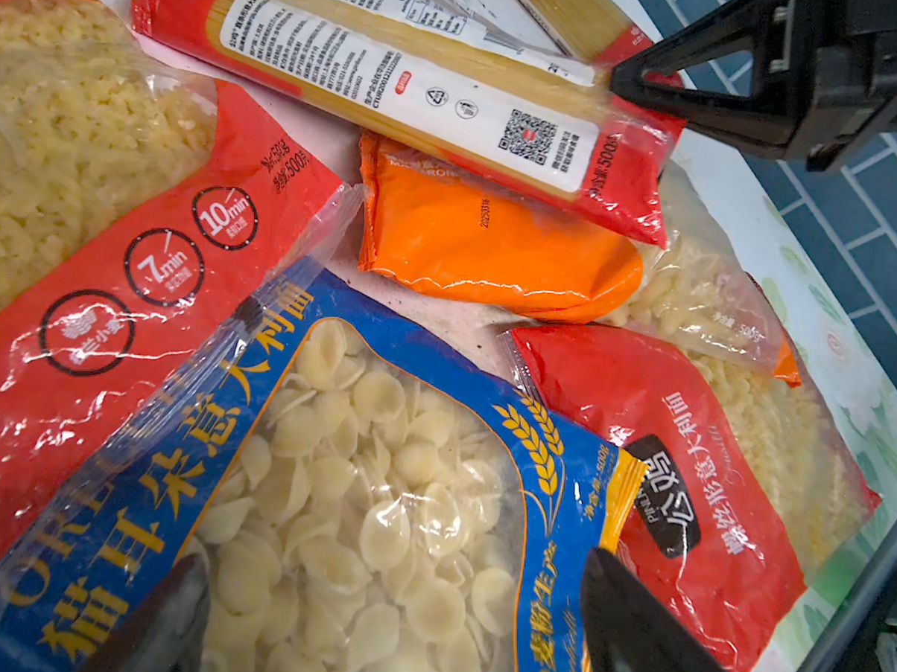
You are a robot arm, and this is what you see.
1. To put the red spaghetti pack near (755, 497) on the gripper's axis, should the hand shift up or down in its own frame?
down
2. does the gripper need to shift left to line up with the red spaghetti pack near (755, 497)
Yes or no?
no
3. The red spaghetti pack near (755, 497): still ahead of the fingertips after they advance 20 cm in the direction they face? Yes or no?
no
